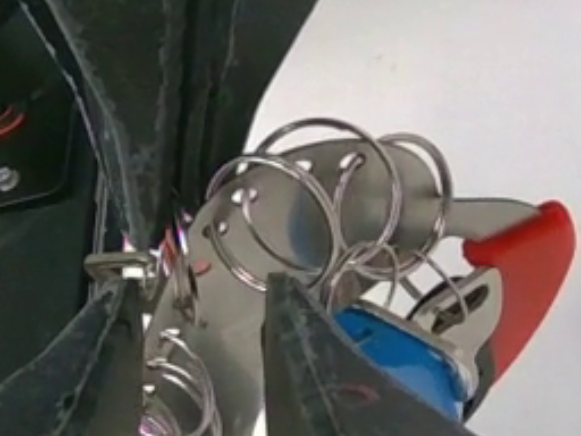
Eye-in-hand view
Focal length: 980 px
Distance of the spot at pixel (491, 182) from the lens in m?
Answer: It's roughly 0.439m from the lens.
Say the depth of the spot at pixel (296, 298). Give it in m.
Answer: Looks like 0.127m.
is the spot at pixel (182, 248) closer than 0.1m to the camera
Answer yes or no.
Answer: no
which one is more distant the spot at pixel (160, 57) or the spot at pixel (339, 98)
Answer: I'd go with the spot at pixel (339, 98).
Which of these is closer to the viewer: the spot at pixel (243, 371) or the spot at pixel (293, 405)?
Answer: The nearer one is the spot at pixel (293, 405).
The spot at pixel (296, 298) to the spot at pixel (160, 57), how far in m?
Answer: The distance is about 0.035m.
distance from the spot at pixel (339, 98) to the spot at pixel (243, 371) in m?
Answer: Roughly 0.349m in a straight line.
